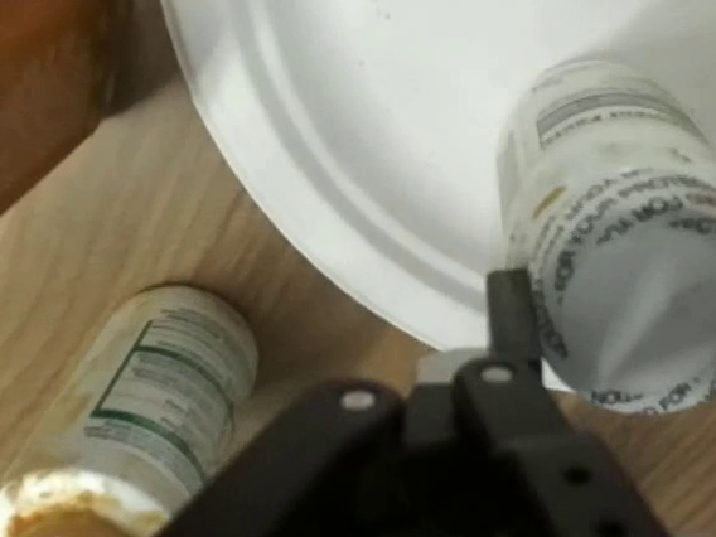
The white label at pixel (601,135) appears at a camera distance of 16.0 centimeters.
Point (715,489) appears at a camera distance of 26.9 centimeters.
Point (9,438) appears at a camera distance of 28.9 centimeters.
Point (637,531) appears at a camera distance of 8.8 centimeters.
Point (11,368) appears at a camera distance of 27.7 centimeters.
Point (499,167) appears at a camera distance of 20.7 centimeters.
